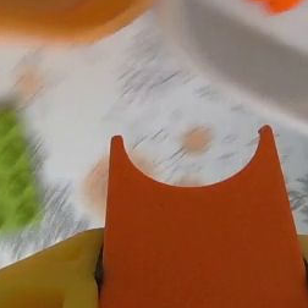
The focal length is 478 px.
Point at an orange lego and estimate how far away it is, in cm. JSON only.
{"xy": [203, 242], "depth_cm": 7.5}
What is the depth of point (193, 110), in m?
0.292
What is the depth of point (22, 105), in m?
0.254
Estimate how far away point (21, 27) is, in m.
0.193
